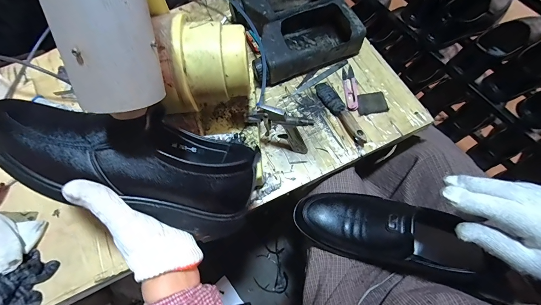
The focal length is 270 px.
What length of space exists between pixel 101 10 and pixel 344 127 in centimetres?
41.4

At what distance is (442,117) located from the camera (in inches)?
40.60

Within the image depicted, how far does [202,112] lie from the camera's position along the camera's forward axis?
0.456 metres

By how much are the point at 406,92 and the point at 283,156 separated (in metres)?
0.277

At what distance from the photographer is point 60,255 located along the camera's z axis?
43.2 centimetres

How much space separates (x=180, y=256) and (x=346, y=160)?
12.60 inches

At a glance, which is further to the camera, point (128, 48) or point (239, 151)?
point (239, 151)

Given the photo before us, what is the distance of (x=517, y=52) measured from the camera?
63.0cm

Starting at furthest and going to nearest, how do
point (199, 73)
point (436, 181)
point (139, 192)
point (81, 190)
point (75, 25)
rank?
point (436, 181)
point (199, 73)
point (139, 192)
point (81, 190)
point (75, 25)

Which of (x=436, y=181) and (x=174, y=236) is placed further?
(x=436, y=181)

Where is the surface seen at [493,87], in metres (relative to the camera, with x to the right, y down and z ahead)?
(0.542, -0.158, 0.650)

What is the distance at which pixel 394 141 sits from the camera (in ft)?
1.585

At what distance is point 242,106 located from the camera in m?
0.459

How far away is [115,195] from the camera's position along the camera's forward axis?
0.829ft

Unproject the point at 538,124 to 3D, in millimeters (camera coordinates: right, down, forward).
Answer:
(619, -64, 617)

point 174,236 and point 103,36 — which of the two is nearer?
point 103,36

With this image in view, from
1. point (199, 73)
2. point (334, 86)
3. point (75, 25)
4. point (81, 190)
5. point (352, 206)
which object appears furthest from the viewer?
point (334, 86)

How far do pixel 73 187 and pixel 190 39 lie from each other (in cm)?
19.9

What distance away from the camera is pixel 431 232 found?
0.413 meters

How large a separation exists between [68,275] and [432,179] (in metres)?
0.625

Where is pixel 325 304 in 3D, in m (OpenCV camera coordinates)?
(0.083, 0.230, 0.404)

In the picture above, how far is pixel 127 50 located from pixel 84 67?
0.030 metres

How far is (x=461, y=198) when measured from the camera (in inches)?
11.22
